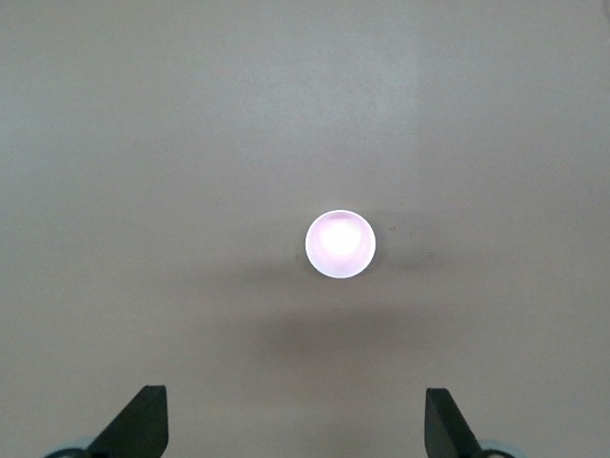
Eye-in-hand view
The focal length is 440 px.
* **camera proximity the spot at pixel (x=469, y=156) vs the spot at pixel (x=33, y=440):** spot at pixel (x=469, y=156)
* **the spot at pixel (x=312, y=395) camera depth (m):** 0.597
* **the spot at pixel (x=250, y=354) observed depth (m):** 0.594
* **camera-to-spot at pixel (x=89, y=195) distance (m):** 0.575
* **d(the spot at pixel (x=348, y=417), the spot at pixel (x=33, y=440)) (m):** 0.456
